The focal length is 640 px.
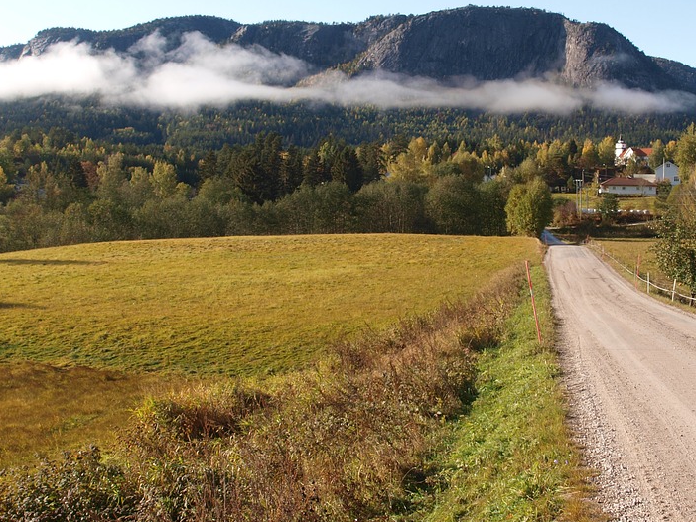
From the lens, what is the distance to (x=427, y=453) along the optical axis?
1147cm

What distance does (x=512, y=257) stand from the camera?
207ft

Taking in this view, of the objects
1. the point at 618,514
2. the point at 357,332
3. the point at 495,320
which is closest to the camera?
the point at 618,514

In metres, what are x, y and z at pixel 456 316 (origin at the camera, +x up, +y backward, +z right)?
(-2.35, -27.15, 4.71)

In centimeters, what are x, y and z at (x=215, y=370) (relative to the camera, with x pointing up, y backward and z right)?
(-450, -2779, -531)

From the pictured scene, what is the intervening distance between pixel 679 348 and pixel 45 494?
16.3m

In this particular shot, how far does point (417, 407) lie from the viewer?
13.8 metres

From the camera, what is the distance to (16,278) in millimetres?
55036

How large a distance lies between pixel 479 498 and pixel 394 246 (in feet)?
203

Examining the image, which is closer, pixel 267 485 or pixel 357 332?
pixel 267 485

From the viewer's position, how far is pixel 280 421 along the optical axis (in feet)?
50.9

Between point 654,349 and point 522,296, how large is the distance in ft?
57.0

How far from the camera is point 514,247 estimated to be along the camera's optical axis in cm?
7121

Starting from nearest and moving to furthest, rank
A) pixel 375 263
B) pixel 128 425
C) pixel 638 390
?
1. pixel 638 390
2. pixel 128 425
3. pixel 375 263

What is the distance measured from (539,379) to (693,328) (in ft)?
36.0

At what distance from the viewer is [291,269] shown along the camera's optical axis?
57.3 meters

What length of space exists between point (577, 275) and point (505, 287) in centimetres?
1271

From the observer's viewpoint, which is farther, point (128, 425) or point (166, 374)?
point (166, 374)

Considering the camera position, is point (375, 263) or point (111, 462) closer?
point (111, 462)

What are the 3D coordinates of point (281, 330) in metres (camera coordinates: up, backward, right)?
(-3.60, -34.26, -3.28)

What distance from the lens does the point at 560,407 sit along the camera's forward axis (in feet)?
40.0

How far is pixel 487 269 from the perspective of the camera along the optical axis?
183ft

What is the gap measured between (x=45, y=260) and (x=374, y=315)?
42.2 metres
